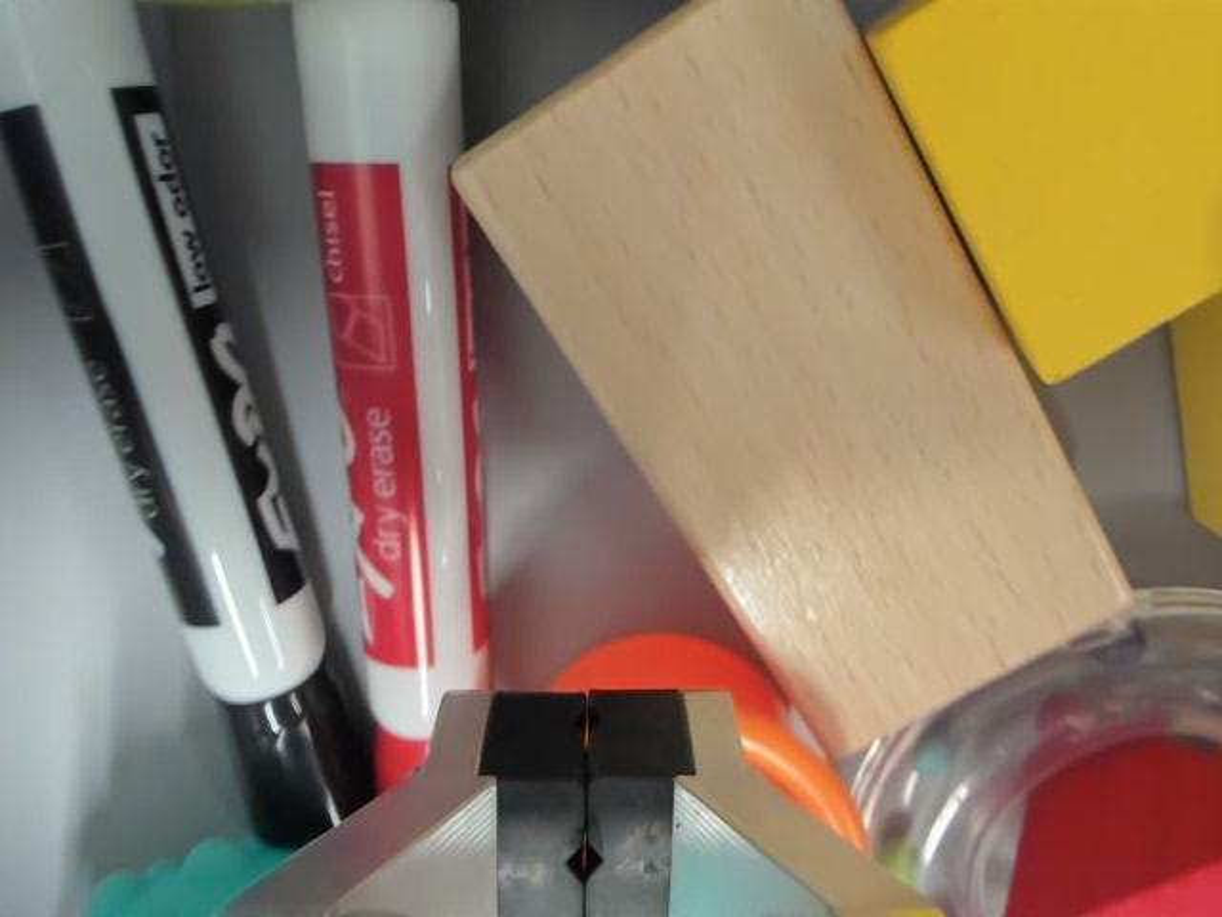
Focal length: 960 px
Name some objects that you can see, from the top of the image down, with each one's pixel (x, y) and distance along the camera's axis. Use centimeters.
1. red dry erase marker: [380, 79], 10.6 cm
2. yellow block: [1074, 146], 9.6 cm
3. natural wooden block: [728, 226], 10.6 cm
4. red object: [642, 661], 13.9 cm
5. clear plastic container: [942, 799], 14.1 cm
6. red object: [1127, 820], 12.7 cm

